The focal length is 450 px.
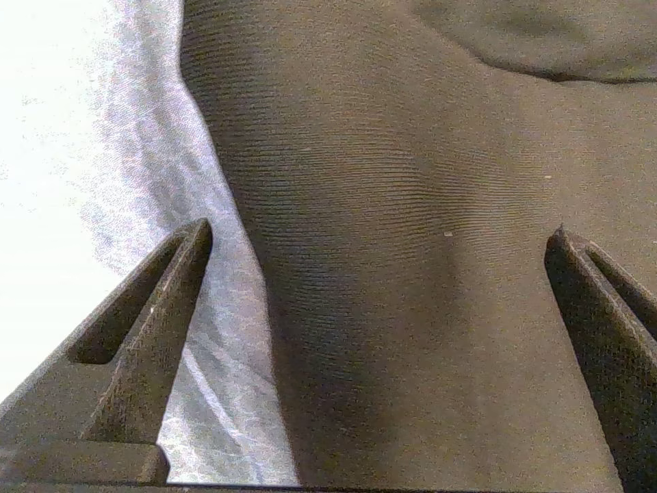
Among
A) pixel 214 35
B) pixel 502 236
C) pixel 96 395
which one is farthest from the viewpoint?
pixel 502 236

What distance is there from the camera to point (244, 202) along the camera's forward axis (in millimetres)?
123

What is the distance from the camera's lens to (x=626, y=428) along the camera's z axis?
83 millimetres

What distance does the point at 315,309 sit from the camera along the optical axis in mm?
126

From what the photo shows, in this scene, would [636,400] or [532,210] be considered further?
[532,210]

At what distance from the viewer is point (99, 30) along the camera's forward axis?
136 mm

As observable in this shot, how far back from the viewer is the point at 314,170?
4.62 inches

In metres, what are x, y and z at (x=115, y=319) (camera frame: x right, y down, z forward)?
(-0.043, 0.015, 0.090)

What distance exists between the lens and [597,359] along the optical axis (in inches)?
3.69

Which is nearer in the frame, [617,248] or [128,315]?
[128,315]

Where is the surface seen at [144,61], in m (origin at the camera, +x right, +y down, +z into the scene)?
(-0.057, -0.057, 0.140)

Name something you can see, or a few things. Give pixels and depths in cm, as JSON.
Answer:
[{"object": "sheet", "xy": [8, 206], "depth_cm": 13.3}]

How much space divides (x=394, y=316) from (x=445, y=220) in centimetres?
3.6

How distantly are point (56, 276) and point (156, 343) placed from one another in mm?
64

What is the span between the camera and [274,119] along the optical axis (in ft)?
0.375

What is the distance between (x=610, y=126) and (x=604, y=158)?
1.8 cm

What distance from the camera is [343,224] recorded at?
121mm

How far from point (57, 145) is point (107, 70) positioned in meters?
0.027
